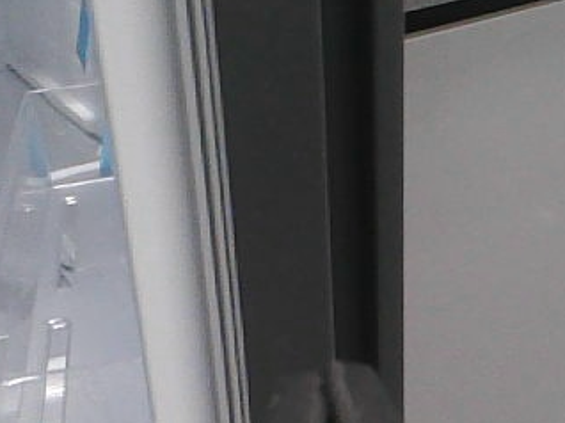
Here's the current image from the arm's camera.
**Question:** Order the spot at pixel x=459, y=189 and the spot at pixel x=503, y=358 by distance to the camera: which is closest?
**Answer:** spot at pixel x=459, y=189

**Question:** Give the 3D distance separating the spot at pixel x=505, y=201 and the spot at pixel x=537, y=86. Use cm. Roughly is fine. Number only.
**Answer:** 13

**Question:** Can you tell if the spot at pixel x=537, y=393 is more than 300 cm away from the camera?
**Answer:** no

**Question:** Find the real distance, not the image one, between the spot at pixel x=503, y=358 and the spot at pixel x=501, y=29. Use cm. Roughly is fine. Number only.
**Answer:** 43

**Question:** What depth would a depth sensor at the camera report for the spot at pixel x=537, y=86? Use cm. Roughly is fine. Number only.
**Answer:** 92

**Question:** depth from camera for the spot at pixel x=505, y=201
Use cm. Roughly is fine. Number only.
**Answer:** 96

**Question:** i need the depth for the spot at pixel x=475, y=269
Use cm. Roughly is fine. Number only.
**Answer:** 98

